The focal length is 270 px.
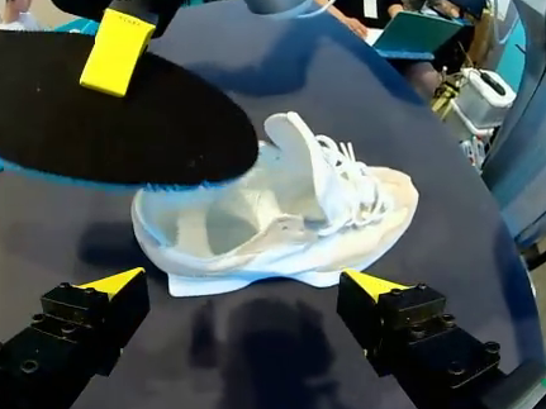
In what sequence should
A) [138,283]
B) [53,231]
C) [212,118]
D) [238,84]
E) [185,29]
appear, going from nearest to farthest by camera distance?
[138,283], [212,118], [53,231], [238,84], [185,29]

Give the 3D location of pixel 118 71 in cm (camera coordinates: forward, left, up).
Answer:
(8.8, 6.4, 5.4)

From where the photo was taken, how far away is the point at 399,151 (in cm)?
36.7

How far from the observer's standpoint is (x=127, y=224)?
297mm

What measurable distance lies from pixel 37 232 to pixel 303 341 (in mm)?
382

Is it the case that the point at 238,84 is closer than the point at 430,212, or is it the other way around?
the point at 430,212

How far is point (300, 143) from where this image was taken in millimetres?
157

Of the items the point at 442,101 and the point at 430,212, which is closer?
the point at 430,212

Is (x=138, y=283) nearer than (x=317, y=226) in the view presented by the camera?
Yes

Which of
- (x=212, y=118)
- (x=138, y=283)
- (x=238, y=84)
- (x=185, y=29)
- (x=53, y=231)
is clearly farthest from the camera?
(x=185, y=29)

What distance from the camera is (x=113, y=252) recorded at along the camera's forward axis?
277 millimetres

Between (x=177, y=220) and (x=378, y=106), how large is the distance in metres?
0.381

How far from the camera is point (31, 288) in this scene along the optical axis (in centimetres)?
23.6

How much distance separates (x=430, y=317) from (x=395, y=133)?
37.7cm

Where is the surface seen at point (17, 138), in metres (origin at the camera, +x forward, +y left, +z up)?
(0.054, 0.081, 0.018)

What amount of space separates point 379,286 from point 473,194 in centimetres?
35.6

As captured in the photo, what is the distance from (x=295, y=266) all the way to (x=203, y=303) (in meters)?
0.106

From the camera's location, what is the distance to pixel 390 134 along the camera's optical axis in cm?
38.4

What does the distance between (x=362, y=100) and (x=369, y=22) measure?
949 mm

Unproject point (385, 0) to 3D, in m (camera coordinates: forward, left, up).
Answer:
(0.962, -0.605, 0.980)

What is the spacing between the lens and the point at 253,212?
0.267 metres

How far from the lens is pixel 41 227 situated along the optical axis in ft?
0.929

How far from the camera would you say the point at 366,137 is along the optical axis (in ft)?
1.244
